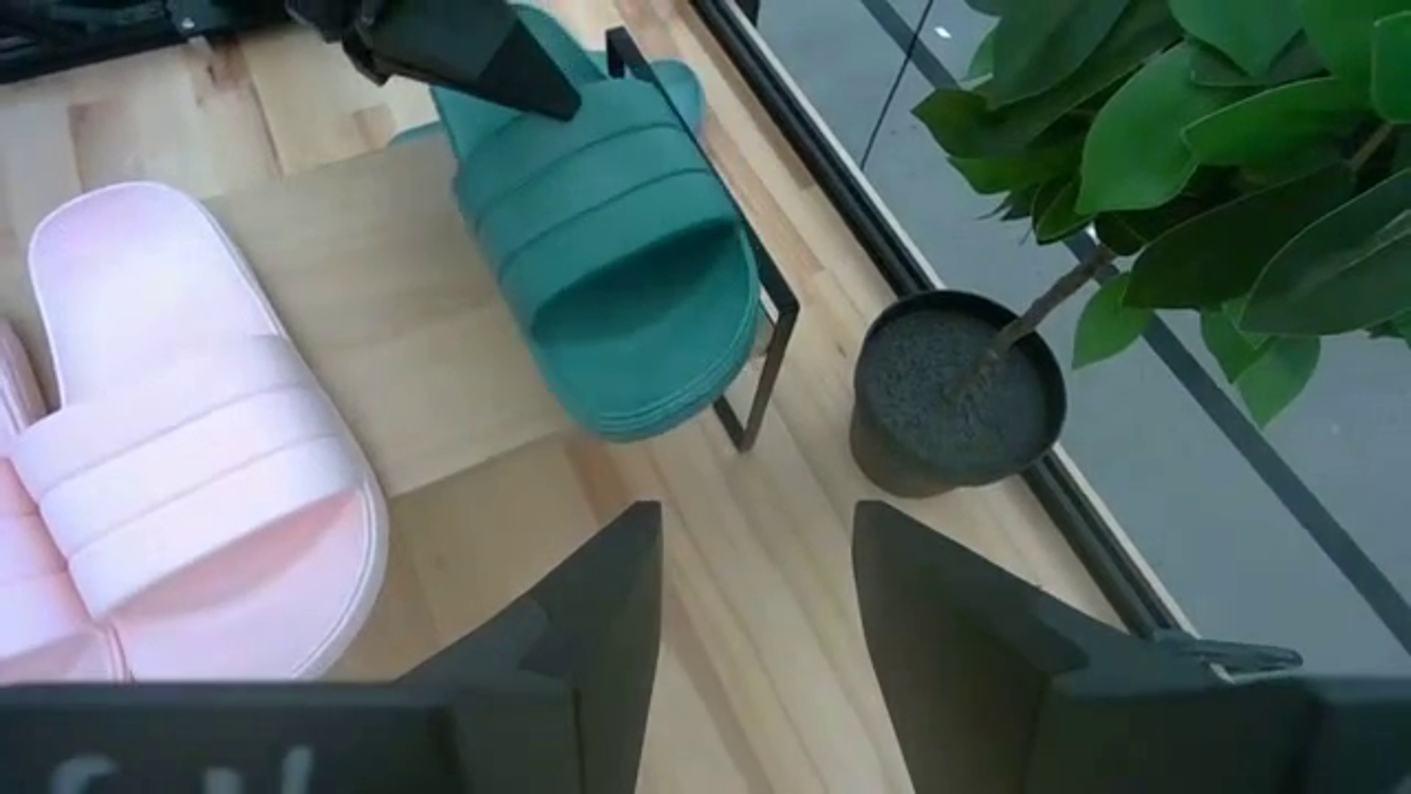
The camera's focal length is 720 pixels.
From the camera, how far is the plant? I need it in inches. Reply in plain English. That's 5.5 in.
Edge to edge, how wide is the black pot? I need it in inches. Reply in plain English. About 4.9 in, judging by the image.
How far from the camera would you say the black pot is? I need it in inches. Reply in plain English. 16.1 in, roughly.
